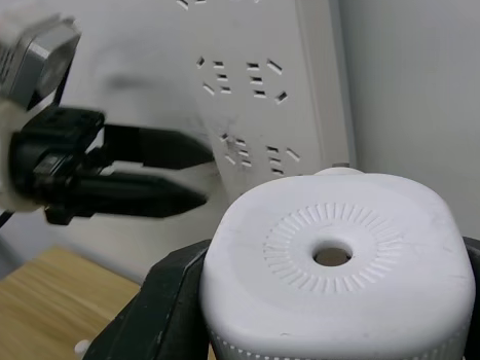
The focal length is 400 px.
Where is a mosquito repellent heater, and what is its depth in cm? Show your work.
Pixel: (339, 286)
Opposite edges: (204, 312), (471, 312)
Apparent span = 471 - 204 = 267 px
Real span ≈ 5.0 cm
Distance = focal length · real span / apparent span = 400 · 5.0 / 267 = 7.5 cm
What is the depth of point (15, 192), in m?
0.221
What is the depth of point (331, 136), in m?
0.197
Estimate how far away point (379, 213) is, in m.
0.096
